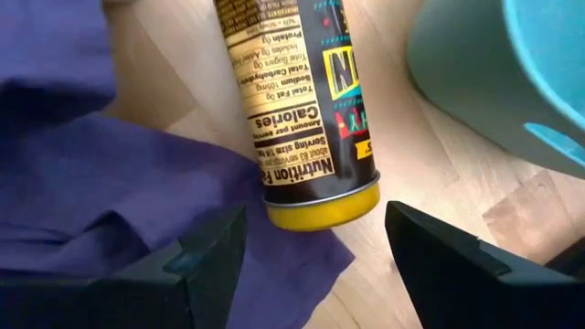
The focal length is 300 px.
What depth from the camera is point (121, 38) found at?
13.6 cm

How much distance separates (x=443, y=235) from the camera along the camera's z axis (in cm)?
7.6

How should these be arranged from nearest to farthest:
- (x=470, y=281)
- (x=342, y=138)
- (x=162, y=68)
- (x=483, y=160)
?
(x=470, y=281) → (x=342, y=138) → (x=162, y=68) → (x=483, y=160)

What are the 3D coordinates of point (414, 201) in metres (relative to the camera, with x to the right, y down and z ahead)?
(0.068, 0.020, 0.163)

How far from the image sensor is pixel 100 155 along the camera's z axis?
125mm

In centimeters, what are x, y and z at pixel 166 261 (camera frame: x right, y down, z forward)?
(-2.6, 2.1, 6.4)

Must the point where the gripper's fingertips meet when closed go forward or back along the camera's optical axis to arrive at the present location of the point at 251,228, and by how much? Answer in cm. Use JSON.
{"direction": "forward", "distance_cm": 3.0}

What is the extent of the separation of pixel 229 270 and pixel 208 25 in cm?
11.2

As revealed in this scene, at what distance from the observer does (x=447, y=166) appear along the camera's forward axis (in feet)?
0.532

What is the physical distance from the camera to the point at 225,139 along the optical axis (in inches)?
5.79

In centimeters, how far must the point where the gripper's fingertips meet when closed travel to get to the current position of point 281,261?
5.1

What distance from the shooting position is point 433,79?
136mm

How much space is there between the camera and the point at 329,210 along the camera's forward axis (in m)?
0.107

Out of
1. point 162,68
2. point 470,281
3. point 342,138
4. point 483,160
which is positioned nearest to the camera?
point 470,281

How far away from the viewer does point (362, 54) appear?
0.149 meters

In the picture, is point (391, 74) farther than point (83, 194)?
Yes

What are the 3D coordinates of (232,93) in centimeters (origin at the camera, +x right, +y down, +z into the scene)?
(-2.8, -3.5, 14.5)

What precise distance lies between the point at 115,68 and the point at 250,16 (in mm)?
79

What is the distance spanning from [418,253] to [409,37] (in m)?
0.108

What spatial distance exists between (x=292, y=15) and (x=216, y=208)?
8.1 centimetres

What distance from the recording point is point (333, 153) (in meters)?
0.105

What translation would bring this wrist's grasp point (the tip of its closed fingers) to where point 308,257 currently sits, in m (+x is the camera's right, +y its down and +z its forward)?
(-0.001, 0.029, 0.045)

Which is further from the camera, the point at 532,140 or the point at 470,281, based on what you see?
the point at 532,140

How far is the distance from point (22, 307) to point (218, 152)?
0.105 m

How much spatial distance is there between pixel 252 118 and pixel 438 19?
8.2cm

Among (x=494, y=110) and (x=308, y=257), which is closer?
(x=494, y=110)

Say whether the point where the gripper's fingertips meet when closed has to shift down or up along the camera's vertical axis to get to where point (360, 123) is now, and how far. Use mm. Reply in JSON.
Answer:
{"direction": "up", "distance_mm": 34}
